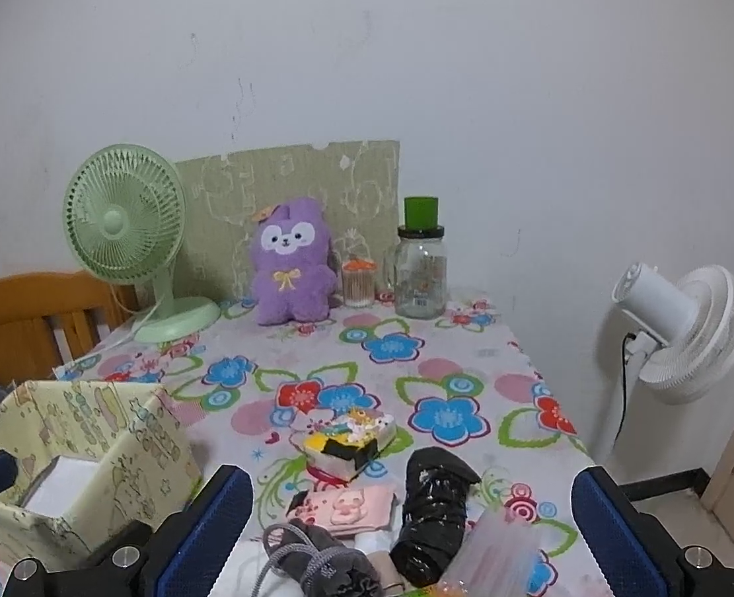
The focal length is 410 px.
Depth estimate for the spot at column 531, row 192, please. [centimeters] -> Looks like 70.9 cm.
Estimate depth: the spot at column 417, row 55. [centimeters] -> Somewhere near 63.8 cm.
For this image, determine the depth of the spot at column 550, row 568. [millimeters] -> Depth: 210 mm.
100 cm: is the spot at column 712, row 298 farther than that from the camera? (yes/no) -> No
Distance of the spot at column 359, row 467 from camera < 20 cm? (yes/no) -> No
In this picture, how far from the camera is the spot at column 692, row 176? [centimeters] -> 66.2 cm from the camera.
